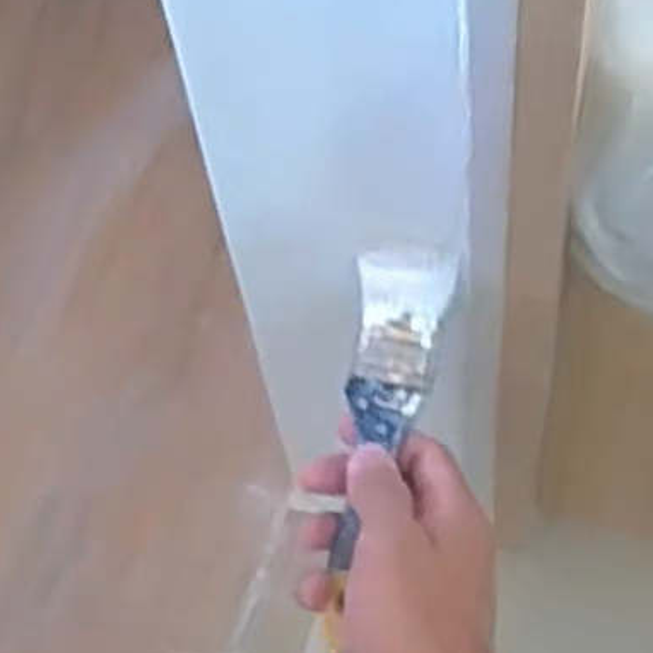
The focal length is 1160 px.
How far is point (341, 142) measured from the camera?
1.520 feet

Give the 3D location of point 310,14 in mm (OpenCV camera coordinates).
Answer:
(-5, -111, 411)

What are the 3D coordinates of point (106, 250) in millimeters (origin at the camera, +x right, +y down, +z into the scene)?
(-165, -58, 895)

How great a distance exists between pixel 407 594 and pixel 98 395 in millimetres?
456

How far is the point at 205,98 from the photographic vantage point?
1.514 feet

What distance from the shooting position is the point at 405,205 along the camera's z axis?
1.569 ft

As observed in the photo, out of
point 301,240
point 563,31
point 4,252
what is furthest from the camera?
point 4,252

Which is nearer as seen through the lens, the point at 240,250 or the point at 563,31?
the point at 563,31

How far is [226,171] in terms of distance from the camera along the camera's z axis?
49.6cm

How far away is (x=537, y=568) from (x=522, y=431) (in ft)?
0.680

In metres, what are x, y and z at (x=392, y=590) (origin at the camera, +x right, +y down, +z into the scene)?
(0.024, 0.096, 0.427)

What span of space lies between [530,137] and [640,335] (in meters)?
0.183

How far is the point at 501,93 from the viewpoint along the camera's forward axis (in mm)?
405

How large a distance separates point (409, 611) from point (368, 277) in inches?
6.14

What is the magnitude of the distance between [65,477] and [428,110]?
471mm

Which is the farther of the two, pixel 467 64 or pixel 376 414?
pixel 376 414

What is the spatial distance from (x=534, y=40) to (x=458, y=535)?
18.7 cm

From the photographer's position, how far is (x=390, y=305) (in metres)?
0.509

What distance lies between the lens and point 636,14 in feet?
1.408

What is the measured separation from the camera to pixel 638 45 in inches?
16.69

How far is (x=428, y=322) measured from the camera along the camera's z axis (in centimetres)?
50.8

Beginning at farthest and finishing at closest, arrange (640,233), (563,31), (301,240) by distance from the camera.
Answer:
(301,240) > (640,233) > (563,31)

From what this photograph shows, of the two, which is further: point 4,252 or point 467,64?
point 4,252
